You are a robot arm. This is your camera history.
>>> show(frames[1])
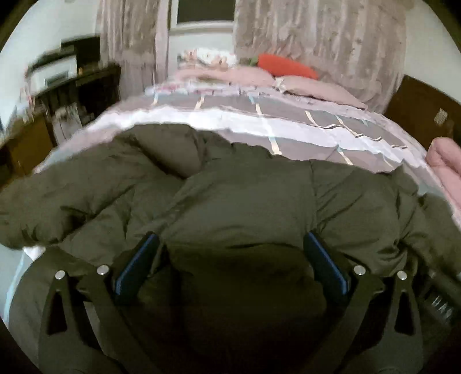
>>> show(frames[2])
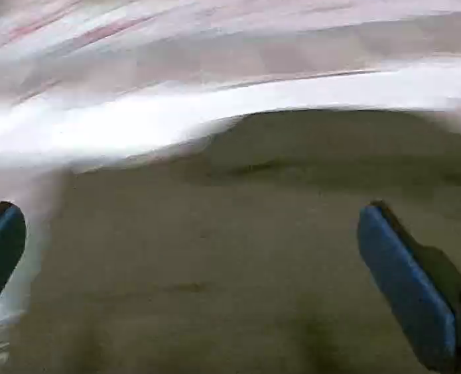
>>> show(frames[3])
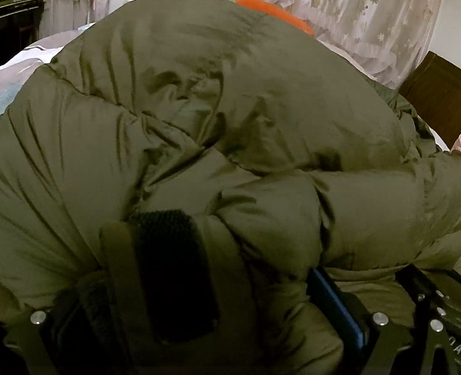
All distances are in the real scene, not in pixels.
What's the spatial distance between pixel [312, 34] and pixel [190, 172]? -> Approximately 149.3 cm
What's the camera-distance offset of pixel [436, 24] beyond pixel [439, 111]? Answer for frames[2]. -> Approximately 26.4 cm
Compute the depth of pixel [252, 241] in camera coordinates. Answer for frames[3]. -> Approximately 8.2 cm
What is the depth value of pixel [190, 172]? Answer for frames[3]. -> Approximately 10.3 cm
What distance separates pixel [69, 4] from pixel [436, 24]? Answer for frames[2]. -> Approximately 94.1 cm
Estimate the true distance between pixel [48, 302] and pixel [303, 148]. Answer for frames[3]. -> Approximately 14.3 cm
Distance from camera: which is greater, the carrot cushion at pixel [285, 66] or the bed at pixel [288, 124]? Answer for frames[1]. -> The carrot cushion
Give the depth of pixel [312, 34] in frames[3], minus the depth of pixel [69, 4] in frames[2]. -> 18.9 cm
